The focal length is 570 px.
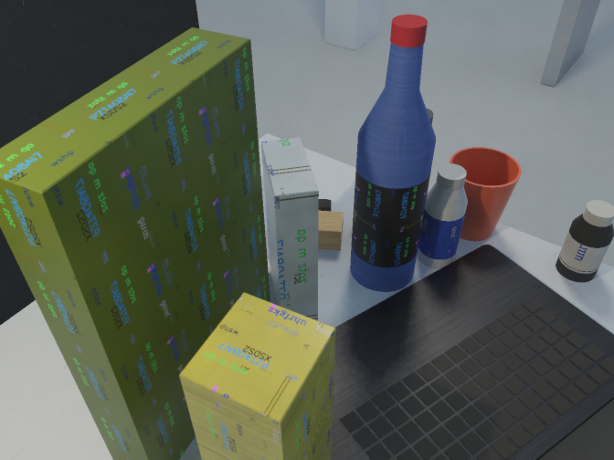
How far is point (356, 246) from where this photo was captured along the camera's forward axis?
2.114 ft

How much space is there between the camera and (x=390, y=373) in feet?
1.863

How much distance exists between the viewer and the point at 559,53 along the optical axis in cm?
222.5

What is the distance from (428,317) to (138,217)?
1.213 ft

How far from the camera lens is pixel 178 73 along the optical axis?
37.2 cm

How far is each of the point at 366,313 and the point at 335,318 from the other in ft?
0.116

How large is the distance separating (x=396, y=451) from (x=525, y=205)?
1.411 meters

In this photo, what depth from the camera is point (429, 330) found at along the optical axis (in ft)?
1.992

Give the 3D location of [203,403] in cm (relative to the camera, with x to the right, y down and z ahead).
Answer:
(-6.5, 10.8, 35.5)

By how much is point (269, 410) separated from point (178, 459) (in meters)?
0.232

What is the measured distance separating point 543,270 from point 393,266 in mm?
192

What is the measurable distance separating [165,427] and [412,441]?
21.6cm

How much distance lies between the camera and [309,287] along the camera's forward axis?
1.944ft

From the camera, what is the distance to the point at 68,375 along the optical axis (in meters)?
0.581

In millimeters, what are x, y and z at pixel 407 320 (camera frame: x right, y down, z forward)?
(107, 97, 617)

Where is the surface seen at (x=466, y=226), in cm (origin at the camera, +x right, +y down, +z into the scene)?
(19.6, -0.4, 71.2)

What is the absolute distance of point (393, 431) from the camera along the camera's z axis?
1.713ft

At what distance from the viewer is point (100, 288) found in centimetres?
34.1
